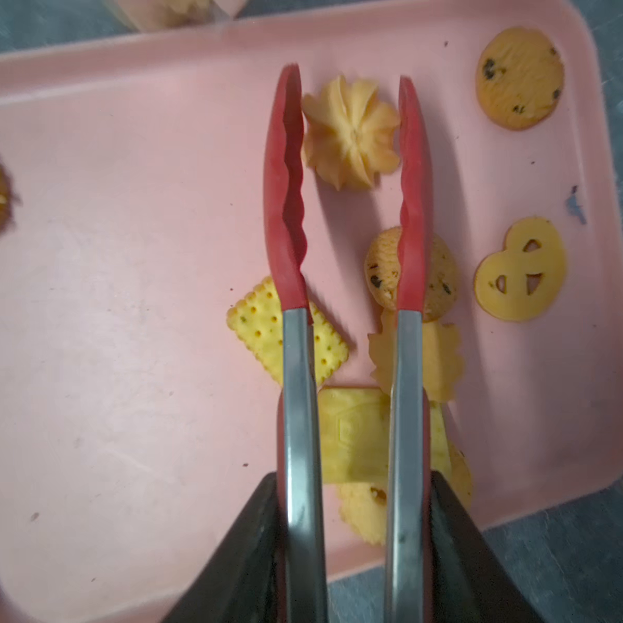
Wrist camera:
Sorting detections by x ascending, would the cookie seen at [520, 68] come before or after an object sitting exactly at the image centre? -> after
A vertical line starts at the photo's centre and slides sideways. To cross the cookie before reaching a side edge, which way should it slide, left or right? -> right
